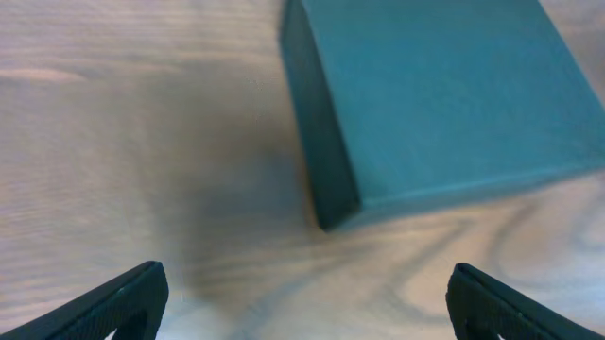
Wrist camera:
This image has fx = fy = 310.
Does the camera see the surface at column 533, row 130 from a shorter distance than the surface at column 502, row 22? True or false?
True

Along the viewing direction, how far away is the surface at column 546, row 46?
22.8 cm

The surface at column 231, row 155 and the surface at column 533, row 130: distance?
20.9 cm

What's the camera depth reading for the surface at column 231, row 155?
23.9 cm

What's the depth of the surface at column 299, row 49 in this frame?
22.4 cm

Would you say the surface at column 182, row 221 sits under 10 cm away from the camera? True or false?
False

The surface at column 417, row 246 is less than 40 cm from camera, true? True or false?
True

